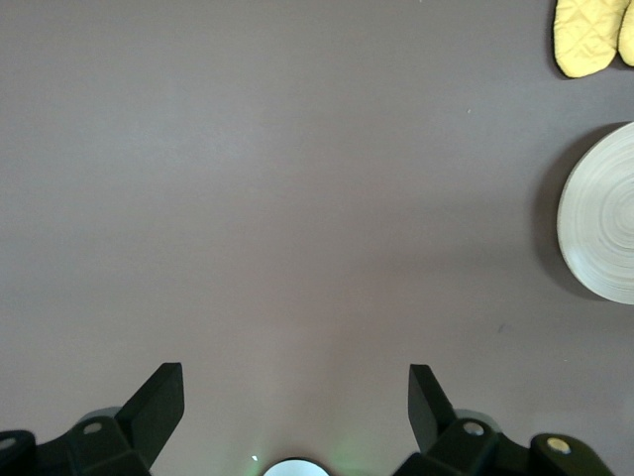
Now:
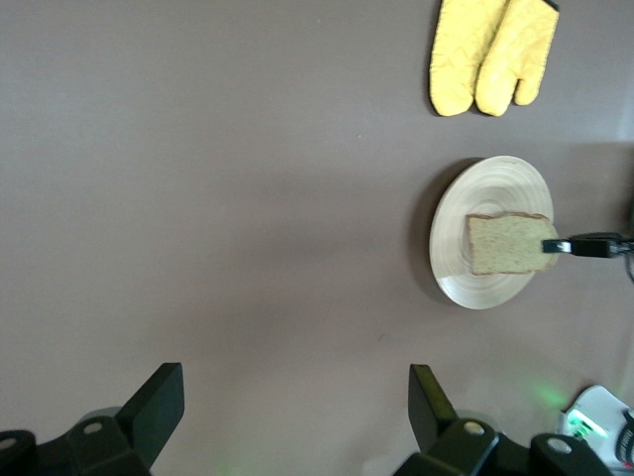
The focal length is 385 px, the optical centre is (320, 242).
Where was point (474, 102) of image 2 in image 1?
[617, 56]
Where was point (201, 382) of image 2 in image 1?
[314, 352]
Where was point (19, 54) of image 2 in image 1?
[177, 74]
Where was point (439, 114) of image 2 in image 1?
[568, 76]
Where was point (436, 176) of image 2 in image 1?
[567, 147]
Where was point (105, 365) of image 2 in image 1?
[235, 327]
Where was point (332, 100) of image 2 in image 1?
[437, 77]
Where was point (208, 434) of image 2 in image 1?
[320, 403]
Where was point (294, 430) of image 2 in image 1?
[404, 415]
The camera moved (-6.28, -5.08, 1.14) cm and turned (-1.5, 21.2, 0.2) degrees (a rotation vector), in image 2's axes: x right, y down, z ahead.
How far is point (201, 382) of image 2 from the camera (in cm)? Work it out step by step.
In image 1: (314, 352)
Lens distortion: small
Without the rotation = (314, 352) rotated by (1.5, -21.2, -0.2) degrees = (165, 350)
Shift in x = 165 - 201 = -36 px
Pixels from centre = 165 - 320 = -155 px
Depth = (focal length * move right - pixels from centre * move ahead) / shift = (385 * (-6.28) - (-155) * 1.14) / (-36) = (-2417.8 - (-176.7)) / (-36) = -2241.1 / (-36) = 62.3 cm
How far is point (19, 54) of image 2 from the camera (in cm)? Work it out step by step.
In image 1: (177, 74)
Lens distortion: small
Without the rotation = (177, 74) rotated by (1.5, -21.2, -0.2) degrees = (-26, 18)
Shift in x = -26 - 19 = -45 px
Pixels from centre = -26 - 320 = -346 px
Depth = (focal length * move right - pixels from centre * move ahead) / shift = (385 * (-6.28) - (-346) * 1.14) / (-45) = (-2417.8 - (-394.44)) / (-45) = -2023.36 / (-45) = 45.0 cm
